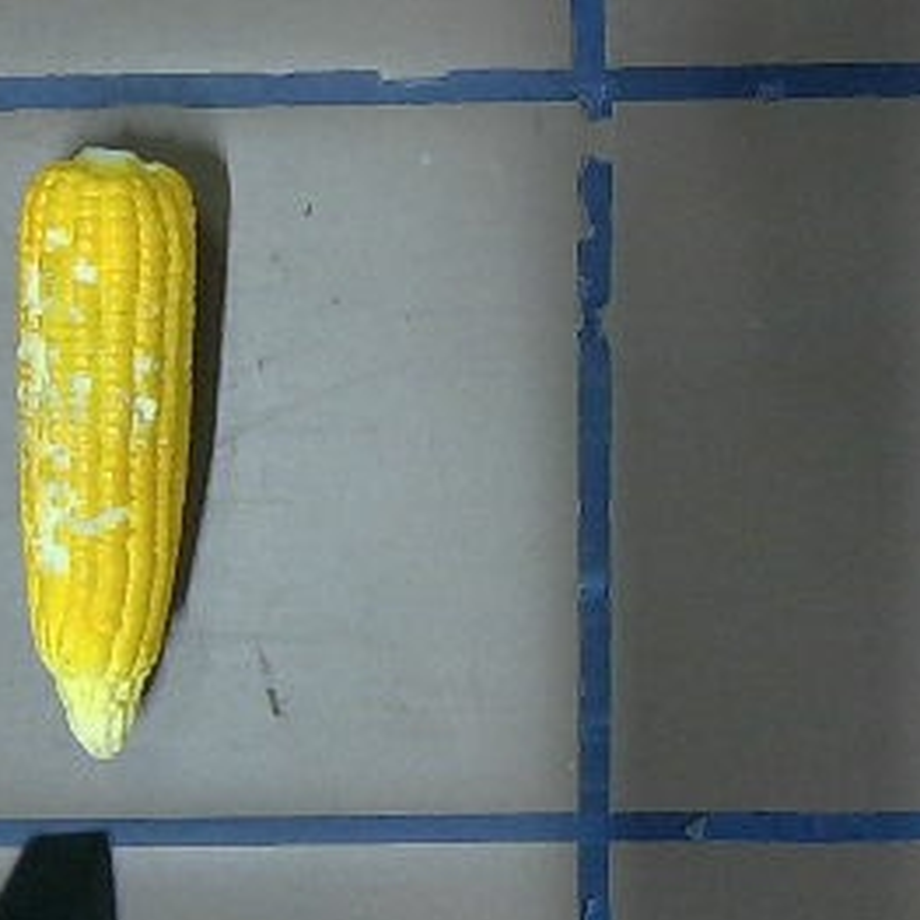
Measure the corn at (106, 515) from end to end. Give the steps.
Physical span ≈ 18.2 cm
Edges: (106, 152), (106, 757)
Span in the image = 757 - 152 = 605 px
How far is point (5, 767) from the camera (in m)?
0.517
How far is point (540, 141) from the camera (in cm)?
47.6
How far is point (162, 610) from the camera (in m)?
0.484
